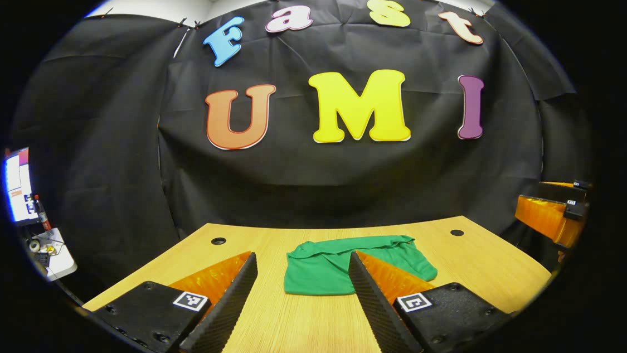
[INFO] point (209,243) range from camera: 477 mm
[INFO] lens-to-point (378,86) distance: 501 mm
[INFO] true distance point (227,248) to point (378,86): 763 mm
[INFO] shallower of point (262,50) and point (227,248): point (227,248)
[INFO] depth to point (377,213): 596 mm
[INFO] far object point (422,167) vs point (338,290): point (422,167)
